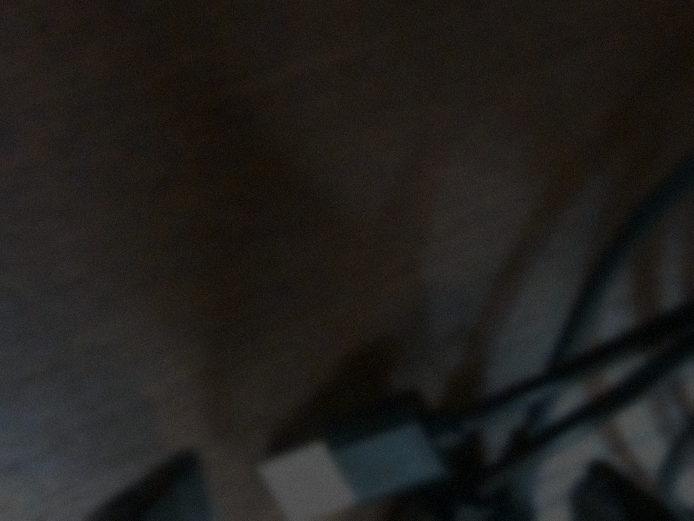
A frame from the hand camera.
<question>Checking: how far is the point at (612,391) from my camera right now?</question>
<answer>10.0 centimeters.</answer>
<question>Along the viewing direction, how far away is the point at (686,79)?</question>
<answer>The camera is 9.8 centimeters from the point at (686,79).</answer>
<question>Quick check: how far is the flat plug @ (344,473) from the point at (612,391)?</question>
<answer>About 4.5 centimeters apart.</answer>
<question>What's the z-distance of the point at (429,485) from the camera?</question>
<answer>Estimated at 11.3 centimeters.</answer>
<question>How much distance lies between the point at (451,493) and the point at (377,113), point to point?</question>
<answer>About 6.7 centimeters, straight-line.</answer>
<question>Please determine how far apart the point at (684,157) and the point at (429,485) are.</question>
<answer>roughly 7.1 centimeters</answer>
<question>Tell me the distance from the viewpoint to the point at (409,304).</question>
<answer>10.4 centimeters, roughly.</answer>
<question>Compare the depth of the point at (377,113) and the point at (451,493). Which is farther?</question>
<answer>The point at (451,493), by depth.</answer>
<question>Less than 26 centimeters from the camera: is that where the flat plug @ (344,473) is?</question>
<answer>Yes.</answer>
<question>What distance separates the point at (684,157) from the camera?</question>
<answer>Estimated at 10.4 centimeters.</answer>
